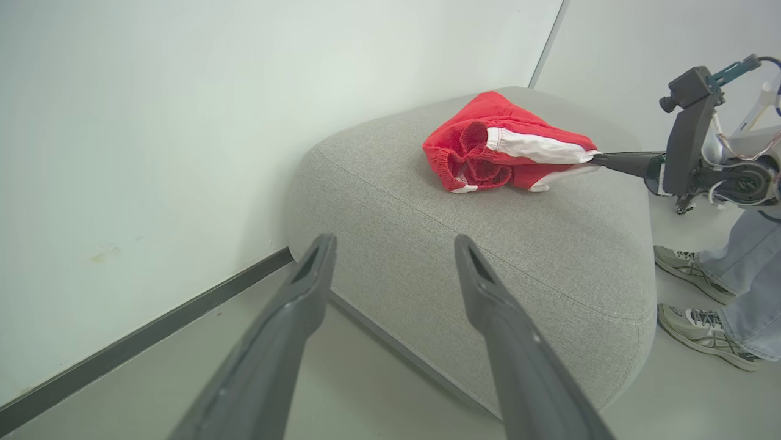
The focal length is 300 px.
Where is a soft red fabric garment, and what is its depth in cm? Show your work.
Pixel: (495, 147)
Opposite edges: (424, 142), (590, 141)
Apparent size = √((590 − 424)² + (142 − 141)²) = 166 px
Actual size ≈ 19.8 cm
Distance = focal length × actual size ÷ apparent size = 300 × 19.8 ÷ 166 = 35.8 cm
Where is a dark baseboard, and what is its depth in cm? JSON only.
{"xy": [142, 341], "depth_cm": 46.9}
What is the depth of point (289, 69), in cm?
43.4
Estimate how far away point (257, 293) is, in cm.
61.0
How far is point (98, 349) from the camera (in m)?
0.42
